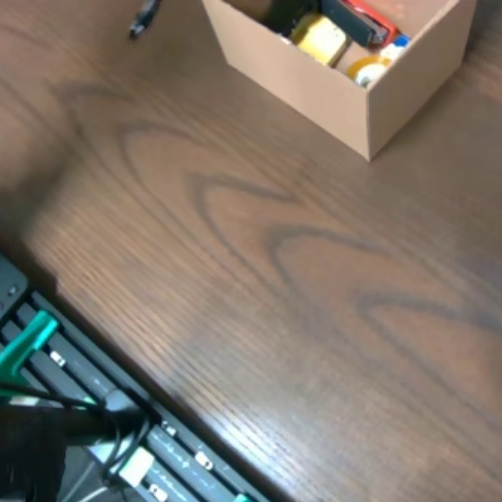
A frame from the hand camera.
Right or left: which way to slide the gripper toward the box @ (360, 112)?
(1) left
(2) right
(2)
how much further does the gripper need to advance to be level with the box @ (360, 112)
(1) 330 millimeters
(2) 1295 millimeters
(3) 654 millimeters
(1)
